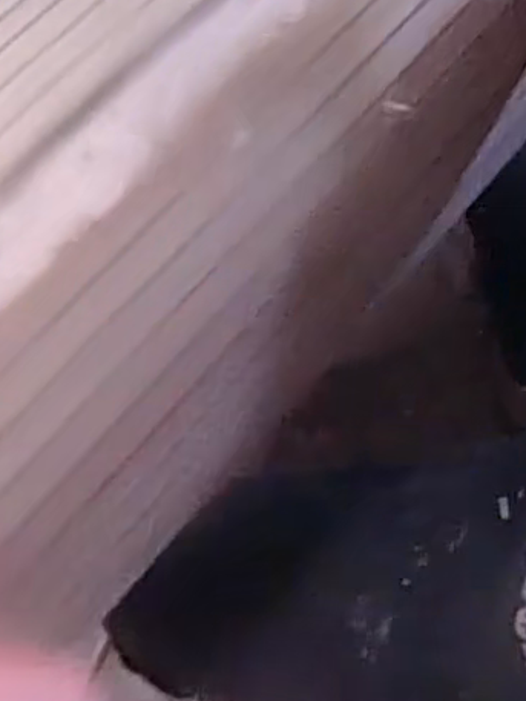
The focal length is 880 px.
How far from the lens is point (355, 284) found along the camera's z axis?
515 mm

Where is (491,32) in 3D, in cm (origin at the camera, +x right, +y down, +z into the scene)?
(12.9, -18.0, 47.3)

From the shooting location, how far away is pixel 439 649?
19.84 inches

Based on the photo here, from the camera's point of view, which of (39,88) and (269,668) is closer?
(39,88)

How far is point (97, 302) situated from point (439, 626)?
25.8 cm

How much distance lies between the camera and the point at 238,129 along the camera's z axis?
17.43 inches

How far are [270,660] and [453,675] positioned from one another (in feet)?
0.389

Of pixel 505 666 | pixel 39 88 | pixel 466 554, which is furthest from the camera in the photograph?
pixel 466 554

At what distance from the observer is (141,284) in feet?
1.486

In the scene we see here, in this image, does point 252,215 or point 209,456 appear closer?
point 252,215

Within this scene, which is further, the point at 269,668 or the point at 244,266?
the point at 269,668

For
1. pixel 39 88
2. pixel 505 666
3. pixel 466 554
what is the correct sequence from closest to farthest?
pixel 39 88 < pixel 505 666 < pixel 466 554

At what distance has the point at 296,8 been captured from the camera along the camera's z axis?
1.452 ft

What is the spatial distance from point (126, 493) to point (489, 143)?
0.298 meters

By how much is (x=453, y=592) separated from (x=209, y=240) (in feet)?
0.789

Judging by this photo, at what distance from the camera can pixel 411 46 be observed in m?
0.458

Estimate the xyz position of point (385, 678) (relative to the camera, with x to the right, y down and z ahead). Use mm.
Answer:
(70, 180, 520)

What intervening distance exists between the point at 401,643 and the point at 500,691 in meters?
0.065

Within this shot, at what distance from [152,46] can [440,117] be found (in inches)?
6.64

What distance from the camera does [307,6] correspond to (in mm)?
443

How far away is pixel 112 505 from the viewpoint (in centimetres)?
47.6

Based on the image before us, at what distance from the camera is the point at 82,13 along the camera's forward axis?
0.437m

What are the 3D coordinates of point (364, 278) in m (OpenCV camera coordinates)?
(0.060, -0.043, 0.518)
